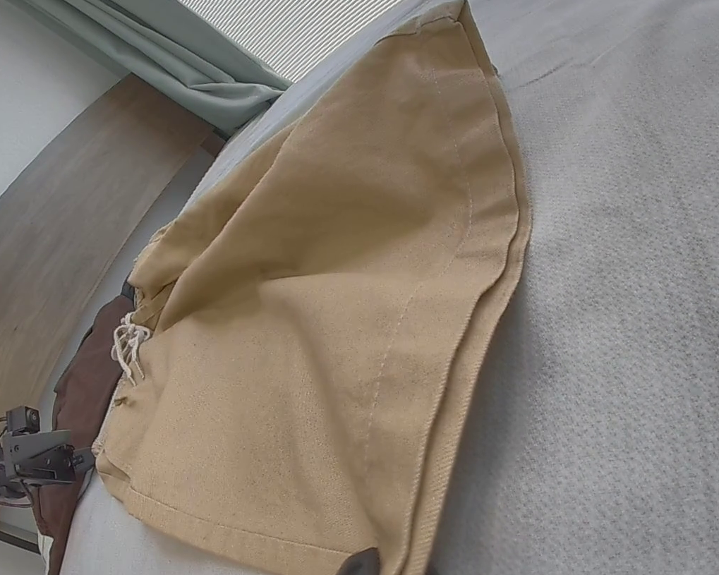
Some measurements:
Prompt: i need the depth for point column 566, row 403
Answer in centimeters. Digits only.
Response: 7.0

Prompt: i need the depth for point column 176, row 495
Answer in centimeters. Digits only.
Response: 13.9

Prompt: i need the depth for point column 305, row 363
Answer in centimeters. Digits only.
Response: 13.2

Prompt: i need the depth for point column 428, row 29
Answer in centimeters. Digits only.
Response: 13.9

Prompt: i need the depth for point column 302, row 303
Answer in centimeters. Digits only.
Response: 14.3

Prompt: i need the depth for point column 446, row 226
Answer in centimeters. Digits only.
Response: 12.9

